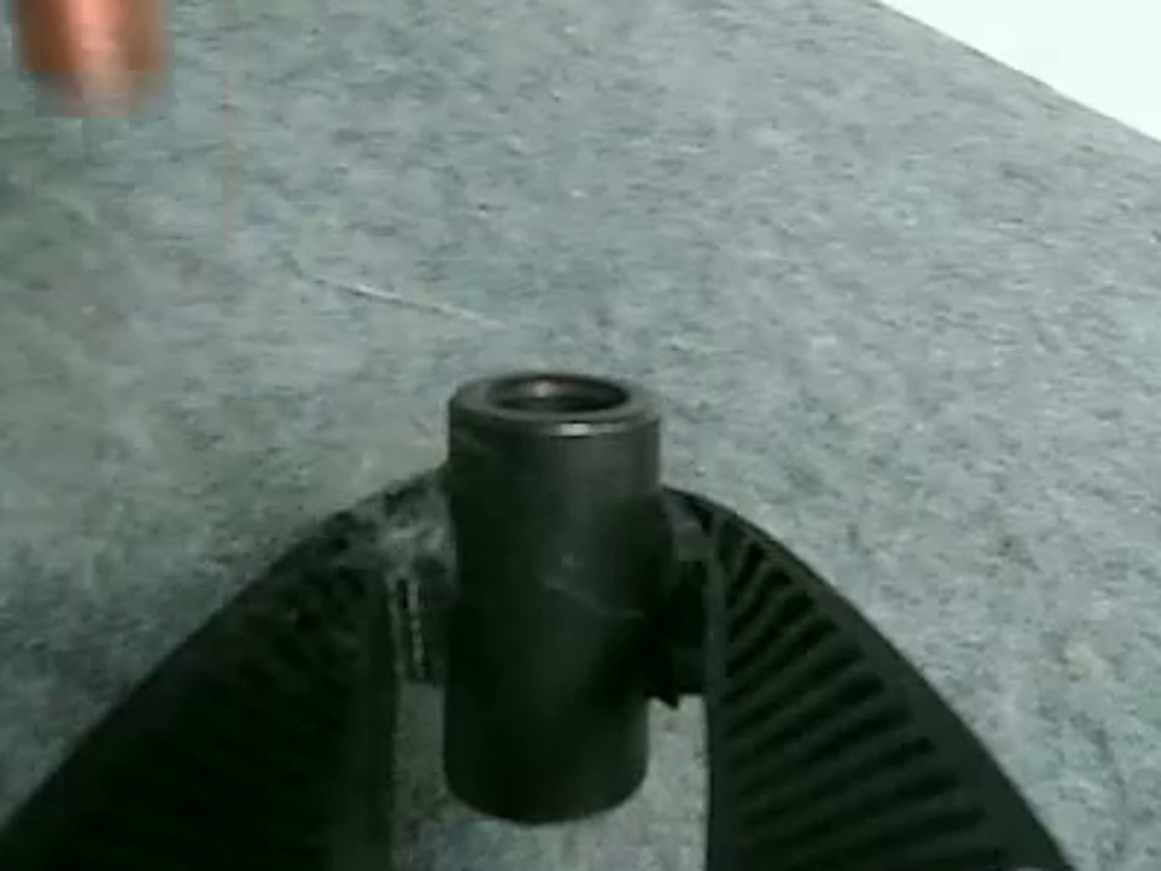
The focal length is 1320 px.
- the black sleeve length: 39 millimeters
- the black sleeve width: 20 millimeters
